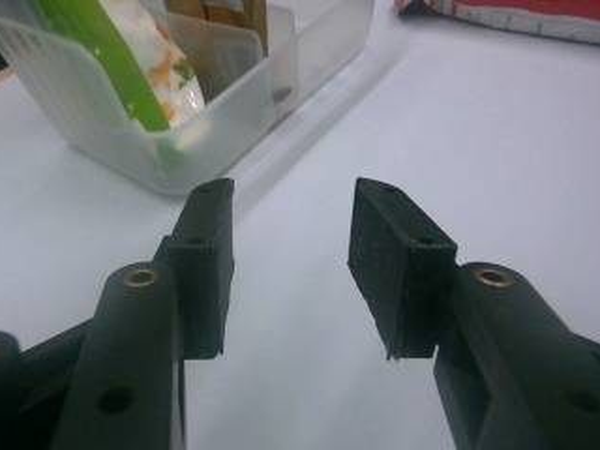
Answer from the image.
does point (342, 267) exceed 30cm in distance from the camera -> No.
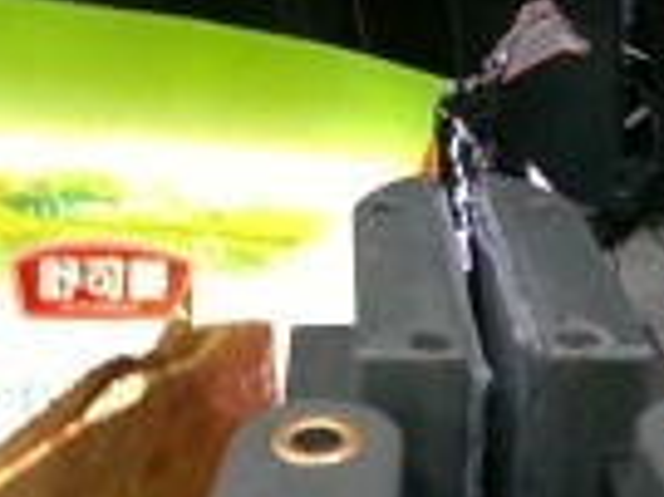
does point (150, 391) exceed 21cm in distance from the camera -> No.
